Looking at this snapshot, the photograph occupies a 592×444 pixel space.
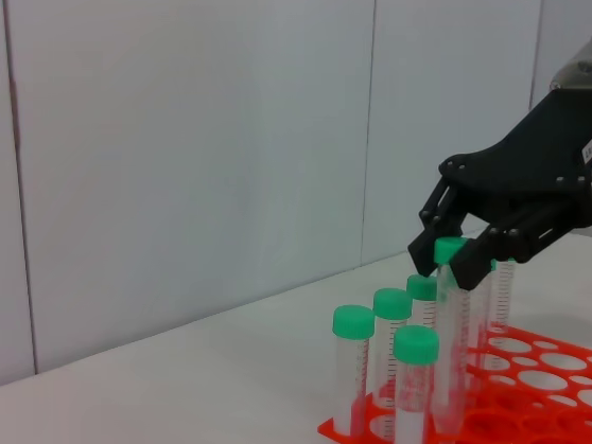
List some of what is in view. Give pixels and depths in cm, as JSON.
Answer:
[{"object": "tube", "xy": [450, 355], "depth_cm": 33.9}]

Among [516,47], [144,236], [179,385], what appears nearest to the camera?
[179,385]

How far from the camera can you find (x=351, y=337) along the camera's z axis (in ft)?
1.050

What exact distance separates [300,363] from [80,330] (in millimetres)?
185

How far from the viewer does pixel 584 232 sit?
0.969m

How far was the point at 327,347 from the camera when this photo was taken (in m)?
0.562

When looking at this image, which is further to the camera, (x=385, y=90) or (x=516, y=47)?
(x=516, y=47)

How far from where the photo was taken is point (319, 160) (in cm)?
69.7

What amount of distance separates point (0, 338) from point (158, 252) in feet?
0.473

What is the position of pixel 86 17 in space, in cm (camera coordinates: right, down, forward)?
(-15.7, -15.3, 49.0)

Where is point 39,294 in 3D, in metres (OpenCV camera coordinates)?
(-0.200, 0.057, 0.509)

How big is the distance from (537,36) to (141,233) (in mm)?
704

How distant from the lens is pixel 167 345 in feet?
1.825

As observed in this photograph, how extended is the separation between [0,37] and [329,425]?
0.341 metres

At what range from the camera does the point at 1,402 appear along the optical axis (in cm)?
46.2

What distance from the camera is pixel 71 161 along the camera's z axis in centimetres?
50.4

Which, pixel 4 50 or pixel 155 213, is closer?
pixel 4 50

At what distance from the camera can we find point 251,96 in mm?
614
